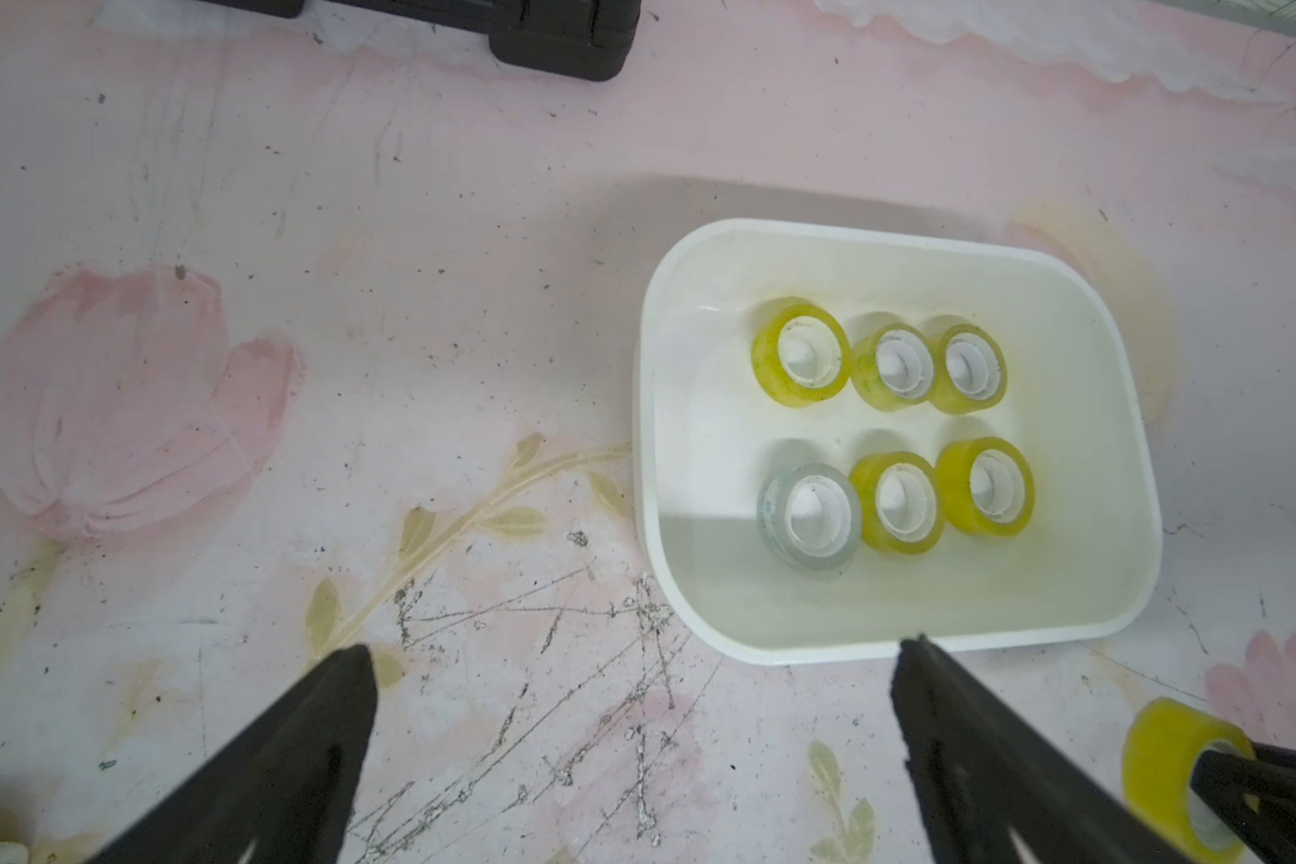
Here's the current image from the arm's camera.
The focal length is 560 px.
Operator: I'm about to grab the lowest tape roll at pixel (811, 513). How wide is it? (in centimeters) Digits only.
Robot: 5.0
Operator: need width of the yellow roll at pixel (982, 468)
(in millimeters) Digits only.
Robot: 54
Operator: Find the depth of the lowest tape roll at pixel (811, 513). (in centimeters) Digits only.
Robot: 28.0
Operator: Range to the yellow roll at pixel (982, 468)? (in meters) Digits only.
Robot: 0.311
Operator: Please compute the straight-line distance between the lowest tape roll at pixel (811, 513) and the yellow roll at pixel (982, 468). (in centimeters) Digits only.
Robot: 11.1
